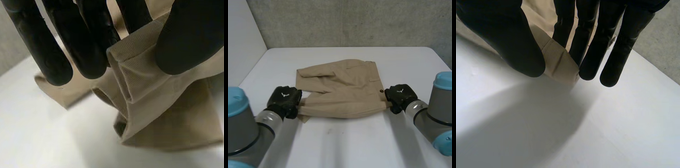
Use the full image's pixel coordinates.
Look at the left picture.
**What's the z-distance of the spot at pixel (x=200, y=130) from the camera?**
18.8cm

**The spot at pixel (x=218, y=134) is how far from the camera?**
17.6cm

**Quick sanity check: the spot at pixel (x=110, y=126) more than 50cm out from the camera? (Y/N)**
N

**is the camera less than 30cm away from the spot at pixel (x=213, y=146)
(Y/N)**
Y

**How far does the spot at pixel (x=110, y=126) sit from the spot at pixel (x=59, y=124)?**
8.8cm

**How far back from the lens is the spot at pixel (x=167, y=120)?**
21.4cm

